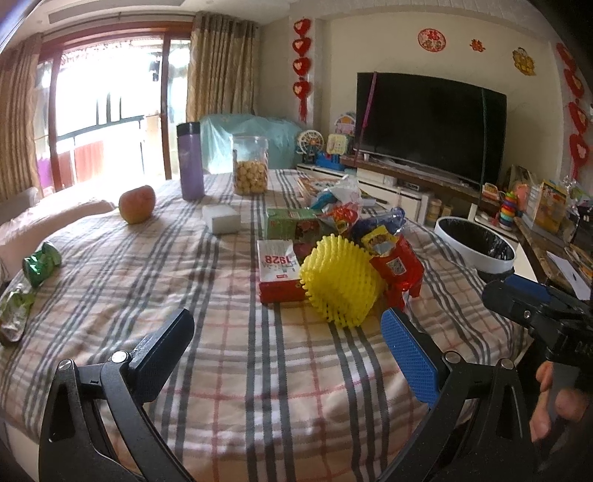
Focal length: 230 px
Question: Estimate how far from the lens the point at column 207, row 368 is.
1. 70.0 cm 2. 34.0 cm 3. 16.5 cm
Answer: 3

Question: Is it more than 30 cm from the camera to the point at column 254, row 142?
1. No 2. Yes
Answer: 2

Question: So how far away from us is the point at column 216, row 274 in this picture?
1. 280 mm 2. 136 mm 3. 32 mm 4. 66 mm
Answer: 1

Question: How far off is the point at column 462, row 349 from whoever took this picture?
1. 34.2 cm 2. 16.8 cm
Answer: 2

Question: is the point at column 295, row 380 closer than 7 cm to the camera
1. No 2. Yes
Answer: 1

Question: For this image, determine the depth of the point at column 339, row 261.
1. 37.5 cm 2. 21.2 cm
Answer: 2

